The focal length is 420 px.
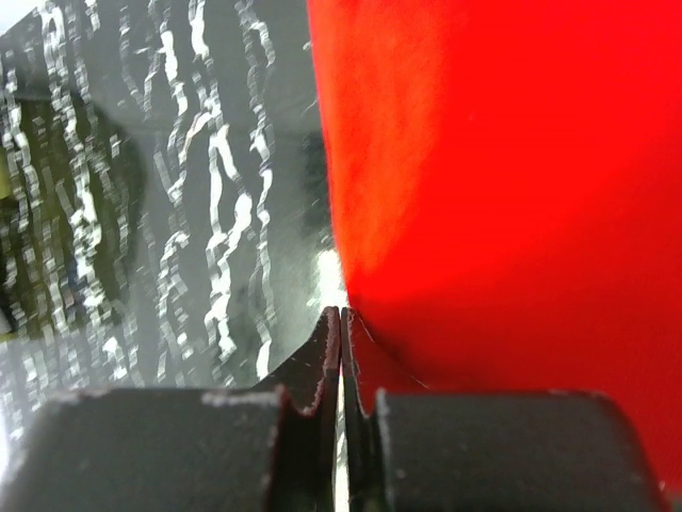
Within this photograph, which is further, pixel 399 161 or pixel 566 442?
pixel 399 161

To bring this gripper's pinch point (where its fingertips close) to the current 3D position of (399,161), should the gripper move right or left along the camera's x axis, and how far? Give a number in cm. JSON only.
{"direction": "right", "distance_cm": 2.2}

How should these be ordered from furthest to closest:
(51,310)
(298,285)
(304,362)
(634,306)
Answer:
(51,310) > (298,285) > (634,306) > (304,362)

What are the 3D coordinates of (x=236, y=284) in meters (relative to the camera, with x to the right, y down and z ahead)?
(-0.070, 0.015, 0.268)

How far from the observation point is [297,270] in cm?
23.1

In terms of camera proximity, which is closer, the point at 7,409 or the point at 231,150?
the point at 231,150

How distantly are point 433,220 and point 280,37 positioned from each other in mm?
131

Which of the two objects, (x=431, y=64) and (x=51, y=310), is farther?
(x=51, y=310)

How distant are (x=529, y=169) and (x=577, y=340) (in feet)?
0.193

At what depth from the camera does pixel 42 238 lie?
0.472m

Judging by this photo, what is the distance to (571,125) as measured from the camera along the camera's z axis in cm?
12.9

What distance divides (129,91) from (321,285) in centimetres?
21.6

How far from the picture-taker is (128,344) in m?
0.383

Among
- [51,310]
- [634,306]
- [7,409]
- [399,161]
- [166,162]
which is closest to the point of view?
[634,306]

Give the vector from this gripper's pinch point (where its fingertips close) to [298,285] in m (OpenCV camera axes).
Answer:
(-0.024, -0.006, 0.084)

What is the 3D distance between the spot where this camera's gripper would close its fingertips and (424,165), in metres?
0.061

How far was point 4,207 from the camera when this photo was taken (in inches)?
20.96

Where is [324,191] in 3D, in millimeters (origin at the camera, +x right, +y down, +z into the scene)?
(-10, -35, 210)

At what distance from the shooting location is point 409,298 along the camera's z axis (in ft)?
0.521

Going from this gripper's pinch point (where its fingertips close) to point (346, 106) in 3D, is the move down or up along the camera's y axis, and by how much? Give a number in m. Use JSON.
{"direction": "up", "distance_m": 0.081}

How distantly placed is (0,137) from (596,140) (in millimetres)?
620

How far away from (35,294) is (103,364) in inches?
7.21

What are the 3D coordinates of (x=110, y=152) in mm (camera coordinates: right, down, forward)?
(-192, -89, 338)

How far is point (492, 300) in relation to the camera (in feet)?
0.479

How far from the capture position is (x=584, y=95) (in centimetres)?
12.6

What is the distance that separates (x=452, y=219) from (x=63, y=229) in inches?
17.06

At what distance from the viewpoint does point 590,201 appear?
130mm
